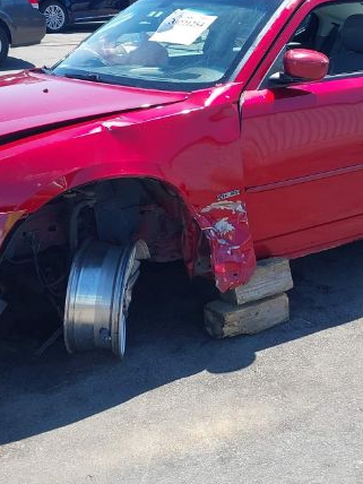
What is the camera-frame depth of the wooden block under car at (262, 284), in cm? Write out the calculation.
Edge pixels: (221, 294), (292, 275)
Actual size across the view ≈ 36.0 cm
Size in pixels = √((292 - 221)² + (294 - 275)²) = 73 px
Focal length ≈ 770 px
Depth = focal length × actual size / size in pixels = 770 × 36.0 / 73 = 379.7 cm
